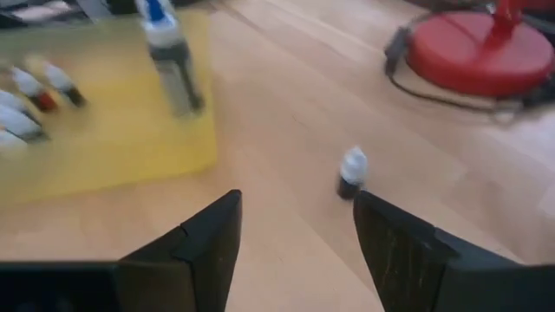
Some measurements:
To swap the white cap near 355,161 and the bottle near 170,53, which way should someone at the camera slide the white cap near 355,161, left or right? left
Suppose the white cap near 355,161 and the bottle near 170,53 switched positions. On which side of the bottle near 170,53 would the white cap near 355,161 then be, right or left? left
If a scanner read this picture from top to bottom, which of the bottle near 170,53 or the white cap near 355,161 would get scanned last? the white cap
